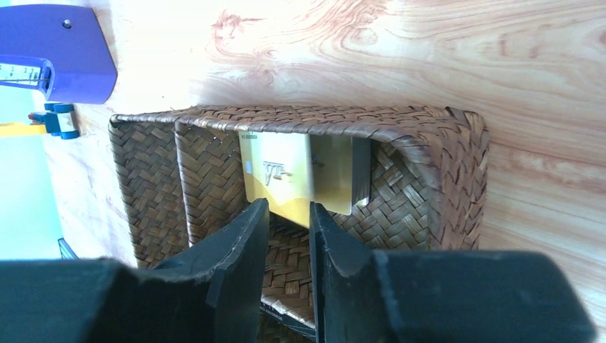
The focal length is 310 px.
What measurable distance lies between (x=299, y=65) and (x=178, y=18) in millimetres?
155

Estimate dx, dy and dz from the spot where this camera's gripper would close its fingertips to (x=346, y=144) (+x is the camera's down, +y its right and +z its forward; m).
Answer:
(-0.031, 0.031, 0.016)

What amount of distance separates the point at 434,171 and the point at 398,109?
0.07 metres

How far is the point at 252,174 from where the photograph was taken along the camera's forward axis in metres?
0.20

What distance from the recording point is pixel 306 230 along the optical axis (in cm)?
23.8

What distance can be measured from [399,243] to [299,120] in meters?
0.11

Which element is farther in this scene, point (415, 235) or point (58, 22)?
point (58, 22)

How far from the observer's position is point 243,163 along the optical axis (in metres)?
0.21

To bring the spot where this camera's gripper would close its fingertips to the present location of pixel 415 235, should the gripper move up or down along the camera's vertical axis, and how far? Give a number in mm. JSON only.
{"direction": "down", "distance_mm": 21}

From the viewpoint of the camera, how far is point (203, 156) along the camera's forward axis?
0.20 metres

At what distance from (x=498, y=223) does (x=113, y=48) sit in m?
0.45

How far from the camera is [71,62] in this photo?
1.205 ft

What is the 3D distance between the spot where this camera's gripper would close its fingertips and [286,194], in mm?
34

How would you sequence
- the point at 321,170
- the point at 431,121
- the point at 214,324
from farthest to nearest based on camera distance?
the point at 321,170 > the point at 431,121 > the point at 214,324

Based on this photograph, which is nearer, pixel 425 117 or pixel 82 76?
pixel 425 117

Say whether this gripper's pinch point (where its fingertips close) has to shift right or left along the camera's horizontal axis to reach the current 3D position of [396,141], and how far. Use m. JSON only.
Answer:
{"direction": "right", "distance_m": 0.036}

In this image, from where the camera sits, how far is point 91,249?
68.6cm

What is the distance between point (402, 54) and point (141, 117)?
0.561 ft

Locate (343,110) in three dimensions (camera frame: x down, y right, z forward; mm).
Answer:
(-33, 24, 168)

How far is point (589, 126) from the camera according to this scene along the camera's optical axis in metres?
0.12

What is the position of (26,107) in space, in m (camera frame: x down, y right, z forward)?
(-0.154, -0.679, 0.753)

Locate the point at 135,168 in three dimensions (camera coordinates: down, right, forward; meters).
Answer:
(-0.001, -0.145, 0.269)

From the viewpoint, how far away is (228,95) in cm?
26.5

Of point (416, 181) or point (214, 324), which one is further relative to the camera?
point (416, 181)

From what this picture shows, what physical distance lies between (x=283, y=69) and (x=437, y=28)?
0.348 feet

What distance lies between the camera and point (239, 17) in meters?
0.24

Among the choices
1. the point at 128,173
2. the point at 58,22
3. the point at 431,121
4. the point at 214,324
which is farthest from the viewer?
the point at 58,22
